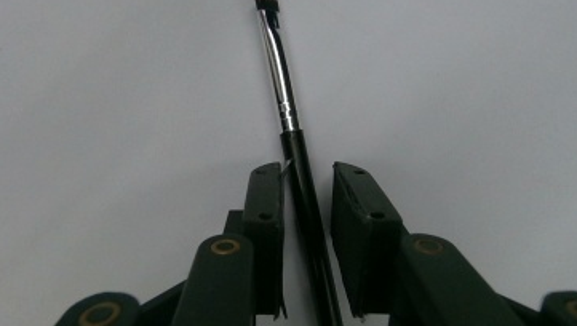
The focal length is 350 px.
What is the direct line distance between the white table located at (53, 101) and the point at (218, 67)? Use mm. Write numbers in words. fifty-six millimetres
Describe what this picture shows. A slim black-handled brush with a shiny silver metal section lies on a plain pale surface between the two dark jaws of a gripper.
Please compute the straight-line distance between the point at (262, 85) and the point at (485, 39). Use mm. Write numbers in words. seventy-eight millimetres
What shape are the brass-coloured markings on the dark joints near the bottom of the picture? Rings
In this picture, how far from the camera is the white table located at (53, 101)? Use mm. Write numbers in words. one hundred twelve millimetres
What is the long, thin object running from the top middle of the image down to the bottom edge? A brush with a black handle
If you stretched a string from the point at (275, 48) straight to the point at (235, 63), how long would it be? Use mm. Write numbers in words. fourteen millimetres
